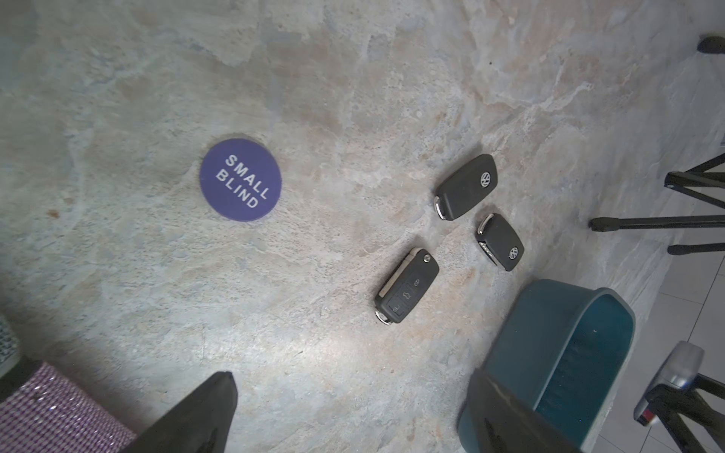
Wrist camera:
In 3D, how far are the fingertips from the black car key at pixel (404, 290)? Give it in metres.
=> 0.122 m
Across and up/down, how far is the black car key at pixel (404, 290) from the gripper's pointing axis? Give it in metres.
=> 0.042 m right and 0.044 m down
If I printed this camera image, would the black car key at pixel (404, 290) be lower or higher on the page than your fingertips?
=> higher
